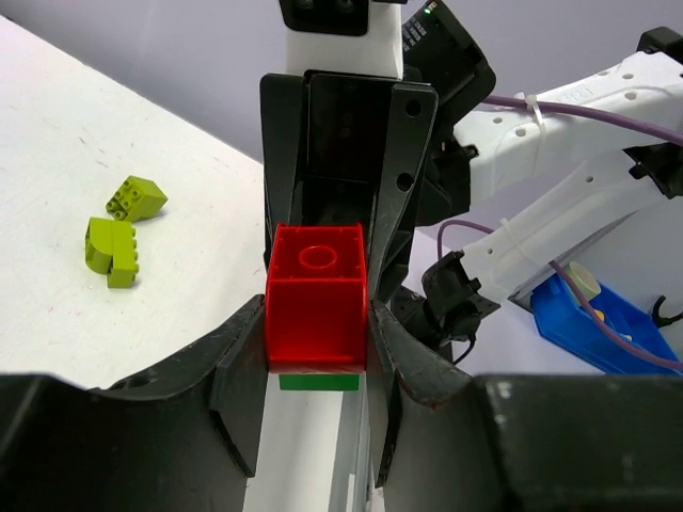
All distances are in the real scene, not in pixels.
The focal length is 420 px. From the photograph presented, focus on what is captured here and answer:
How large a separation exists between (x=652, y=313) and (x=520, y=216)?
69.5cm

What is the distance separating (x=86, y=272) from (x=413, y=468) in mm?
428

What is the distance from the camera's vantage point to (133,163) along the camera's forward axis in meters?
0.540

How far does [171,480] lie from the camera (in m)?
0.065

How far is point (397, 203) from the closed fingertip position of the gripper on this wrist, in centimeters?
7.0

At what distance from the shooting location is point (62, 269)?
396 mm

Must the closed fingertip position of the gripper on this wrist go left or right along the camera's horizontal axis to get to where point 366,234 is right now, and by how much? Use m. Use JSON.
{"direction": "right", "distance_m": 0.024}

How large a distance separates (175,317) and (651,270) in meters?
0.920

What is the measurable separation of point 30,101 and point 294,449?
52.1 centimetres

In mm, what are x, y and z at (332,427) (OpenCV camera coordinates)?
(-1, 176, 441)

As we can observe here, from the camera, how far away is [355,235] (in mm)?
156

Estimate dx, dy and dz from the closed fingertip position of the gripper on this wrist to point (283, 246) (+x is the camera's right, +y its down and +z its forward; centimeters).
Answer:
(-1.3, -2.2, 0.3)

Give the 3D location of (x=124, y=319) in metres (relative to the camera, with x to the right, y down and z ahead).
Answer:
(-0.200, 0.057, 0.397)

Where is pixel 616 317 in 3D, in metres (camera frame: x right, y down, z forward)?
(0.628, 0.127, 0.920)

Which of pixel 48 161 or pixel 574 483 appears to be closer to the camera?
pixel 574 483

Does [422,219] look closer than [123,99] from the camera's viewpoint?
Yes

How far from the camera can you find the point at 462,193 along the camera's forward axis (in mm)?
332

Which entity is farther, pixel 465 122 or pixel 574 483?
pixel 465 122

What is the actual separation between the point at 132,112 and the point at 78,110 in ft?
0.247

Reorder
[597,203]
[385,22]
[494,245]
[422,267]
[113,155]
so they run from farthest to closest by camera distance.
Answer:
[422,267], [113,155], [494,245], [597,203], [385,22]

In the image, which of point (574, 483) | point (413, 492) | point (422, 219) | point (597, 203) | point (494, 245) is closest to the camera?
point (574, 483)

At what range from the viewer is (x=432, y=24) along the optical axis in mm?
249

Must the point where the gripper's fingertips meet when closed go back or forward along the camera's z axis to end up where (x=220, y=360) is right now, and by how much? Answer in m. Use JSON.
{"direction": "back", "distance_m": 0.060}

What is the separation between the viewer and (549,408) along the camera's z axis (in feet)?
0.105

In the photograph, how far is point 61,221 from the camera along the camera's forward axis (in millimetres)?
430

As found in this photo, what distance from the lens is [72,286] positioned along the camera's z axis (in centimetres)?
39.0

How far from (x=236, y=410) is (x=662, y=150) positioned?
0.429 meters
